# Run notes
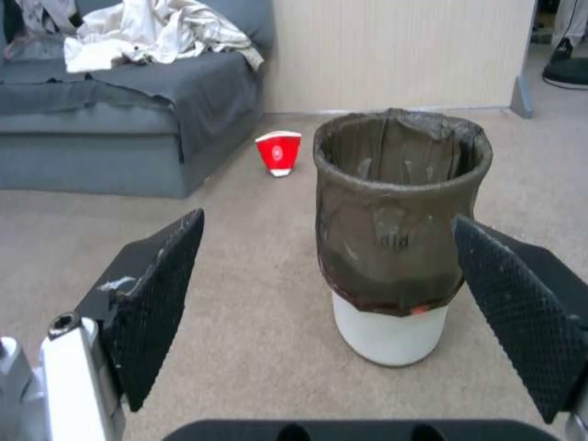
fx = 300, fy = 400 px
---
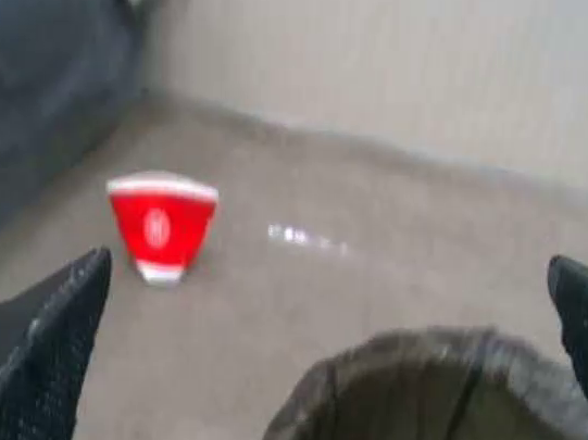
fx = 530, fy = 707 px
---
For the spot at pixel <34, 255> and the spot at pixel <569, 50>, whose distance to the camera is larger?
spot at pixel <569, 50>
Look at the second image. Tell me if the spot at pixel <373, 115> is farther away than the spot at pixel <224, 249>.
yes
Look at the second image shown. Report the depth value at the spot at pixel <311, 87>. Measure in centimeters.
130.8
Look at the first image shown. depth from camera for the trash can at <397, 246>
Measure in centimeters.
38.8
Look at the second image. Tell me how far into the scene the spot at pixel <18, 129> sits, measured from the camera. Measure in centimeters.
76.8
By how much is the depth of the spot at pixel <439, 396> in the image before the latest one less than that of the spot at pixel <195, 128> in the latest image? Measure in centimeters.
79.1
